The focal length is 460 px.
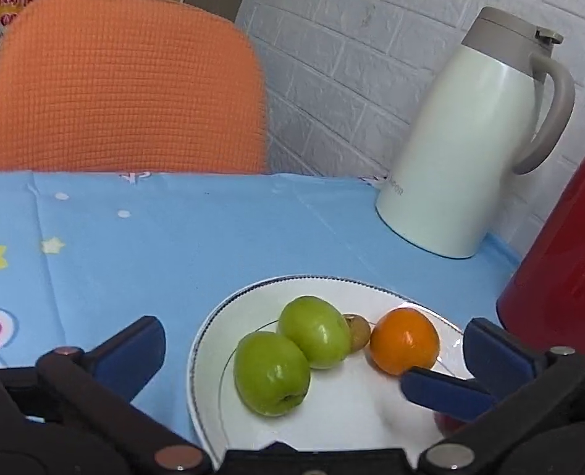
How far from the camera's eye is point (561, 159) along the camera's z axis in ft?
1.46

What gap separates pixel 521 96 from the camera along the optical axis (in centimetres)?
38.7

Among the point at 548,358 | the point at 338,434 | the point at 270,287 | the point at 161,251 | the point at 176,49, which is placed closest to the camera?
the point at 548,358

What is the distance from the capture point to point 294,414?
0.23m

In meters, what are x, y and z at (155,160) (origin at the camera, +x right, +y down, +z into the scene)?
(-0.161, -0.089, 0.518)

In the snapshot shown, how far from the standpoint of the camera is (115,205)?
1.171 ft

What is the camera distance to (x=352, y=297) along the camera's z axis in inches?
12.16

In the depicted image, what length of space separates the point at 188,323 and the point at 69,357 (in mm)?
182

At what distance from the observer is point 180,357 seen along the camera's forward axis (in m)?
0.25

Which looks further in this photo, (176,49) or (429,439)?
(176,49)

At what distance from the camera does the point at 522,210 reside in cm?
48.9

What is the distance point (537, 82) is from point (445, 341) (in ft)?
0.90

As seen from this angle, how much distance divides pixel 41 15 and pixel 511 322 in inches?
22.10

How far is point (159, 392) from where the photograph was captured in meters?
0.23

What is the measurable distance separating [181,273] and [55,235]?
9.7 cm

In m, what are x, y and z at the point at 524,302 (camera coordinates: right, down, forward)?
(0.205, 0.060, 0.370)

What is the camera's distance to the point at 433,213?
452mm

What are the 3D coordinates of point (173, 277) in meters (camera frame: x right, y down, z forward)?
(-0.082, 0.028, 0.310)

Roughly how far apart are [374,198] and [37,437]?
19.86 inches

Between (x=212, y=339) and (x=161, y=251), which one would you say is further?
(x=161, y=251)

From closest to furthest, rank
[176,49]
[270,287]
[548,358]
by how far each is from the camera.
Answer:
[548,358] < [270,287] < [176,49]

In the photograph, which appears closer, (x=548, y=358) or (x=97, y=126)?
(x=548, y=358)

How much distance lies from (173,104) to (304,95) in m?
0.33
